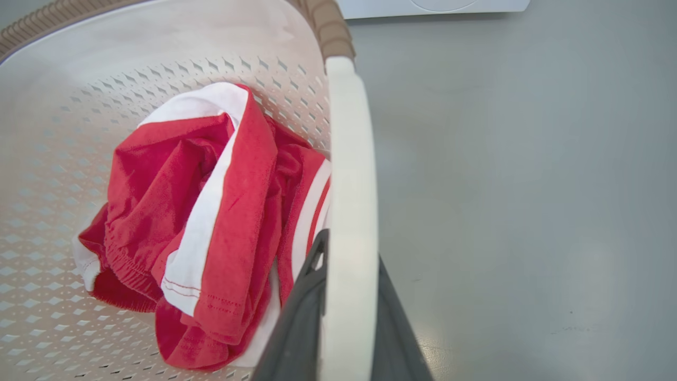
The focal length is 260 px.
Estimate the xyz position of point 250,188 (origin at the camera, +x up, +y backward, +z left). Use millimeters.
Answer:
(14, -165, 55)

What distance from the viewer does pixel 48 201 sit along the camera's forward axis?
0.727ft

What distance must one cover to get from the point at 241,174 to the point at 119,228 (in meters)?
0.100

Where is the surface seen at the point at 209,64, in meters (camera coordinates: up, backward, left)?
(0.109, -0.191, 0.096)

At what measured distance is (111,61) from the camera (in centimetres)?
18.9

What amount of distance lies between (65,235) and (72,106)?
0.116 m

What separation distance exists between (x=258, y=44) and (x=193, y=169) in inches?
3.93

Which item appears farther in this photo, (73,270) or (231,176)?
(73,270)

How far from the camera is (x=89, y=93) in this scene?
206mm

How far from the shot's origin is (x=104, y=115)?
0.221 metres

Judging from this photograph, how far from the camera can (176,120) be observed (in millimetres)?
193

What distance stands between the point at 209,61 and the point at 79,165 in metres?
0.167

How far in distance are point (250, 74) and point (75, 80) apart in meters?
0.142

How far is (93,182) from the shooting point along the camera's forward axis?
0.242m

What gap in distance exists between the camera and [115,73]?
0.197m

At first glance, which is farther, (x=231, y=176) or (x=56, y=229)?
(x=56, y=229)

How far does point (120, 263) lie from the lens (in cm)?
18.0

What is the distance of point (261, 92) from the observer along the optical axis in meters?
0.200

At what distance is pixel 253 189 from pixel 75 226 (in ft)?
0.680

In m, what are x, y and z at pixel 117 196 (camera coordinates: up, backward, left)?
(0.010, -0.187, 0.162)
